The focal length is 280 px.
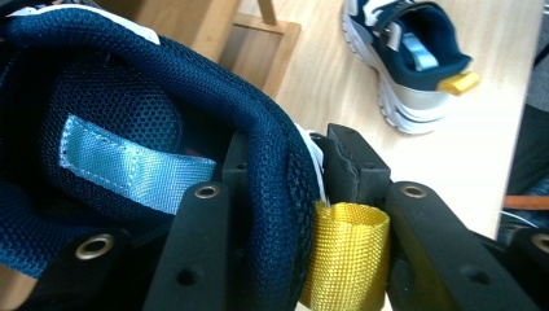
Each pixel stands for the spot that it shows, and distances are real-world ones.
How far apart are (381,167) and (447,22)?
29.8 centimetres

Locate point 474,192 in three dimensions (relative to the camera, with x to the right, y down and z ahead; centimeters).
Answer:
(24.2, 4.4, 33.7)

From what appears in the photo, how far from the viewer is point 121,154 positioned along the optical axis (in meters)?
0.096

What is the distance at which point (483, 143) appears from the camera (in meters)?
0.348

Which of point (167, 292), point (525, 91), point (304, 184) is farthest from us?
point (525, 91)

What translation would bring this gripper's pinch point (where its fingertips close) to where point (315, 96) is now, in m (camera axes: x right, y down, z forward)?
(0.052, -0.079, 0.288)

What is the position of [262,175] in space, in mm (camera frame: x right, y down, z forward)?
(-3, 5, 77)

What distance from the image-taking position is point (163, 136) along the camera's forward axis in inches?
3.88

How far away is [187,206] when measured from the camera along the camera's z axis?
71 mm

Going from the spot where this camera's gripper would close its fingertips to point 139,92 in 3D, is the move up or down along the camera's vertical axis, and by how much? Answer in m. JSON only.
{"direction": "up", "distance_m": 0.017}

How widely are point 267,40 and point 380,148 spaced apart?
22.7 cm

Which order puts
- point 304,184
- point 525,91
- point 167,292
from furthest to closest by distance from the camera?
point 525,91 > point 304,184 > point 167,292

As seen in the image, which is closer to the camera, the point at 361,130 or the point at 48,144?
the point at 48,144

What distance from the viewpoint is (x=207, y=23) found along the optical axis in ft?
0.717

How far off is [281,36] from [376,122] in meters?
0.187

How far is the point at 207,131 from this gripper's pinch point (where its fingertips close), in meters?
0.031

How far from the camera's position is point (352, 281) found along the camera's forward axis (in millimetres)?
71

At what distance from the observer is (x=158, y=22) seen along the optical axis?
0.754 feet

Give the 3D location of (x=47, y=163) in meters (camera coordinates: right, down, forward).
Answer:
(-0.079, 0.003, 0.096)

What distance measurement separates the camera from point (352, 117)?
381 millimetres

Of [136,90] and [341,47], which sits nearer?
[136,90]

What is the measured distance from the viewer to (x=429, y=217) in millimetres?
67

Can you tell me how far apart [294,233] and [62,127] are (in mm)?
86

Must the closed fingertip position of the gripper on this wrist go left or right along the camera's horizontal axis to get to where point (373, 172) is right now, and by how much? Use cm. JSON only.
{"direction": "right", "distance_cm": 2.4}

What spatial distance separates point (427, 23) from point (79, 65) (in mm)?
351

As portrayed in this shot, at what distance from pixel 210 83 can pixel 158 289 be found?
0.202ft

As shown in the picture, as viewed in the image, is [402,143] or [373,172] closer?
[373,172]
